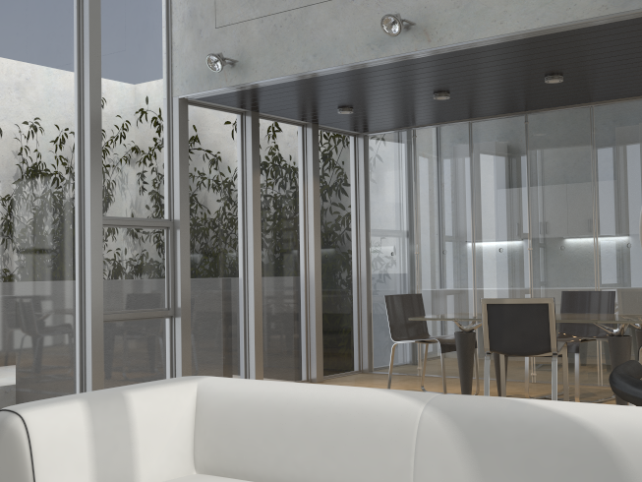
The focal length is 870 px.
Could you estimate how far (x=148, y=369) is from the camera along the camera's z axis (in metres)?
7.50

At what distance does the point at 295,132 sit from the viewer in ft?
29.9

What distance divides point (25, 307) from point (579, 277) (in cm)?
494

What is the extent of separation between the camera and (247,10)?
722 centimetres

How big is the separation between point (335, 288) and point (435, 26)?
4062 mm

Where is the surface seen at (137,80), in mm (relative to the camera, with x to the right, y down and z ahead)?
(-1548, -1361, 7515)

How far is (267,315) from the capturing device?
28.5ft

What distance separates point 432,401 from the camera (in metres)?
2.90

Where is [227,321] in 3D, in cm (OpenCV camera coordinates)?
(-87, 75, 824)

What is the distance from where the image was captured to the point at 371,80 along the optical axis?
7.09m

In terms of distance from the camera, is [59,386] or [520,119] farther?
[520,119]

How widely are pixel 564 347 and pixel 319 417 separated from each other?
4.04 metres

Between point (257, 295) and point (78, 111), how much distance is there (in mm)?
2428

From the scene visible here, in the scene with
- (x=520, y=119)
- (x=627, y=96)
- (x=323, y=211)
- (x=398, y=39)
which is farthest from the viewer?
(x=323, y=211)

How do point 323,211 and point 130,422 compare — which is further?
point 323,211

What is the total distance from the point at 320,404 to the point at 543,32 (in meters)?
3.49

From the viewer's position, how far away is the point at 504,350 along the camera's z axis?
633cm

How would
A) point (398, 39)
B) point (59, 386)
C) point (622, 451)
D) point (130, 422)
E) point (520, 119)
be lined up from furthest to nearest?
1. point (520, 119)
2. point (59, 386)
3. point (398, 39)
4. point (130, 422)
5. point (622, 451)

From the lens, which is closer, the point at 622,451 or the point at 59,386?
the point at 622,451

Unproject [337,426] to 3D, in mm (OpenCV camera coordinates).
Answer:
(59, 646, 3049)

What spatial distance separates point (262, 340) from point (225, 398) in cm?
520

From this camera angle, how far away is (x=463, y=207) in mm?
9065

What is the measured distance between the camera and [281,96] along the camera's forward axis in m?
7.75
